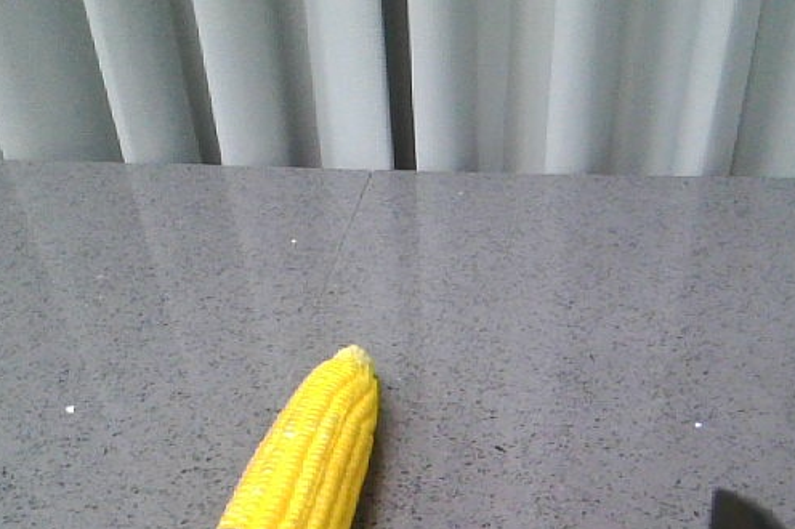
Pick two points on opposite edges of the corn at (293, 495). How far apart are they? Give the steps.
True size ≈ 4.7 cm
Opposite edges: (241, 479), (351, 514)
Size in the image = √((351 − 241)² + (514 − 479)²) = 115 px
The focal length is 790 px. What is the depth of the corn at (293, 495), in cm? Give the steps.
Distance from the camera = focal length × true size ÷ size in the image = 790 × 4.7 ÷ 115 = 32.3 cm
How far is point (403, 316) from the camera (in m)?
0.506
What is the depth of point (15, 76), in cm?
66.8
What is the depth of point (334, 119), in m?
0.681
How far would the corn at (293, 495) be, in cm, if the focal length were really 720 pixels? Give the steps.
Distance from the camera = focal length × true size ÷ size in the image = 720 × 4.7 ÷ 115 = 29.4 cm
